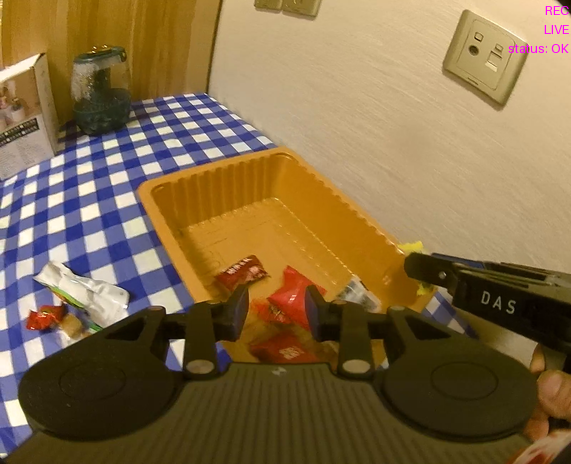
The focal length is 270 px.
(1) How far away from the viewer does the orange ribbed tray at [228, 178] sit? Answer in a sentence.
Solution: The z-distance from the camera to the orange ribbed tray at [228, 178] is 0.315 m.
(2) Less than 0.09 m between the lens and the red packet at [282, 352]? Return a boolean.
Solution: false
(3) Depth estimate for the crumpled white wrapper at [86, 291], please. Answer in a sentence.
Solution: Seen from the camera, the crumpled white wrapper at [86, 291] lies at a depth of 0.201 m.
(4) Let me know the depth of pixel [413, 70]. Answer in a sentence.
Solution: As far as I can tell, pixel [413, 70] is 0.247 m from the camera.
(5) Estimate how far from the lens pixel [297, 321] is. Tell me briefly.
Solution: Looking through the camera, pixel [297, 321] is about 0.230 m away.
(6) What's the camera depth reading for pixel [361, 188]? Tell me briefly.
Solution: Pixel [361, 188] has a depth from the camera of 0.375 m.
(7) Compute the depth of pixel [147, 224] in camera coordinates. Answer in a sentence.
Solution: From where the picture was taken, pixel [147, 224] is about 0.300 m away.
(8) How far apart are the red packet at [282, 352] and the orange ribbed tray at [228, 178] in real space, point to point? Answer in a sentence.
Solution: The actual distance between the red packet at [282, 352] and the orange ribbed tray at [228, 178] is close to 0.206 m.
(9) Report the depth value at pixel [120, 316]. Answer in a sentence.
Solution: From the viewpoint of this photo, pixel [120, 316] is 0.214 m away.
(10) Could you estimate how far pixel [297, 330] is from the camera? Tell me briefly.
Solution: Pixel [297, 330] has a depth from the camera of 0.245 m.
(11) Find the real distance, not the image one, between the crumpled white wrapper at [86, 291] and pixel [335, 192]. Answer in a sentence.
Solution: The distance from the crumpled white wrapper at [86, 291] to pixel [335, 192] is 0.295 m.
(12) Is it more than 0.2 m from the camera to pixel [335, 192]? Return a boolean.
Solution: true
